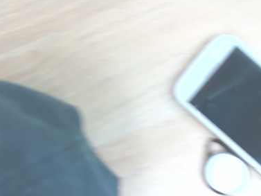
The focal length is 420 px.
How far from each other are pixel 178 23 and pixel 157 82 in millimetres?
51

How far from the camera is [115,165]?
1.112 feet

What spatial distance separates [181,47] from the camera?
1.151 ft

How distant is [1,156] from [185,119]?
0.504 ft

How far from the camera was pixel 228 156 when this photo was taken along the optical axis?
0.34 meters

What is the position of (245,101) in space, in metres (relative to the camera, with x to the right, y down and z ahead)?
(0.091, 0.003, 0.343)

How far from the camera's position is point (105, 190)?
0.912ft

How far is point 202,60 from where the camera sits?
0.34 meters

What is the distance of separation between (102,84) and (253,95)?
0.12 m

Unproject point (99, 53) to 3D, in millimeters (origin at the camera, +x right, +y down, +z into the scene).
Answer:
(-26, -36, 346)

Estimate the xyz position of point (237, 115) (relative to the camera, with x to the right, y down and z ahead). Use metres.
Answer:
(0.085, 0.014, 0.342)

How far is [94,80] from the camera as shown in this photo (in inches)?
13.52

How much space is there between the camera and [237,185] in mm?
345

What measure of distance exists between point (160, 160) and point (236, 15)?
0.438 ft

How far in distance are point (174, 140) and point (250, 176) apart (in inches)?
2.66

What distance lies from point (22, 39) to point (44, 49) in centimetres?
2.0

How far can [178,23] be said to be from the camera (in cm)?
35.2

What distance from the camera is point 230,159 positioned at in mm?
345
